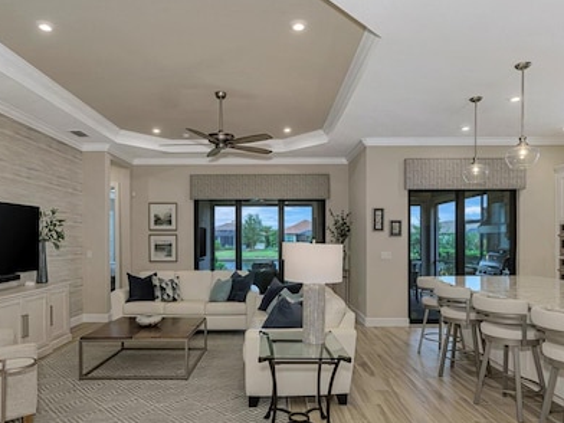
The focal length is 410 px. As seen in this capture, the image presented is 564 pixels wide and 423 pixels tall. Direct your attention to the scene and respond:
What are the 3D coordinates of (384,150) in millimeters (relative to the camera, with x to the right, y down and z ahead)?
(1628, -958, 6609)

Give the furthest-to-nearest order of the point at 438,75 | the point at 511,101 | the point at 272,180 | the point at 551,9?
the point at 272,180
the point at 511,101
the point at 438,75
the point at 551,9

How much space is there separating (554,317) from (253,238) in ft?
19.6

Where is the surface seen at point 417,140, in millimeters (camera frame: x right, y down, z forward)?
(2128, -1103, 6556)

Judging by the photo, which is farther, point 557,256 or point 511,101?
point 557,256

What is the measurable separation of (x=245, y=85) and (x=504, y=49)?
8.45 feet

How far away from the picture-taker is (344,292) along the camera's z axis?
25.7 ft

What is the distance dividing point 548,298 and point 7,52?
5.28 meters

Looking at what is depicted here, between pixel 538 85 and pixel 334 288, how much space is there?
188 inches

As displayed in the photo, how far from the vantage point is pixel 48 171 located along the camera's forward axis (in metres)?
5.69

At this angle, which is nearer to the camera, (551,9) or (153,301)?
(551,9)

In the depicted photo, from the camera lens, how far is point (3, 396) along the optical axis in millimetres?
2448

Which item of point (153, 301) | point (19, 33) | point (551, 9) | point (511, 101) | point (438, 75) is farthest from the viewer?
point (153, 301)

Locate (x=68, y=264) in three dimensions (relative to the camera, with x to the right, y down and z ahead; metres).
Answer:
(-3.35, 0.83, 6.16)

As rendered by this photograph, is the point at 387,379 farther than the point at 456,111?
No

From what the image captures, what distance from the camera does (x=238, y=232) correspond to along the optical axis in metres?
8.08

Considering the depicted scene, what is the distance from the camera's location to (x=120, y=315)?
5685 mm

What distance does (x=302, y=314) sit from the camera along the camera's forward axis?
3.30 m

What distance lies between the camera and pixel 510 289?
3.93 m

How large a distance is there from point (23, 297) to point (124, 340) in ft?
4.71

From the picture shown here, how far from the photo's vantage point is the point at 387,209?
258 inches

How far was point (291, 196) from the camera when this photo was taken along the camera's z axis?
310 inches

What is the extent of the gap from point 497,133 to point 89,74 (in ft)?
18.5
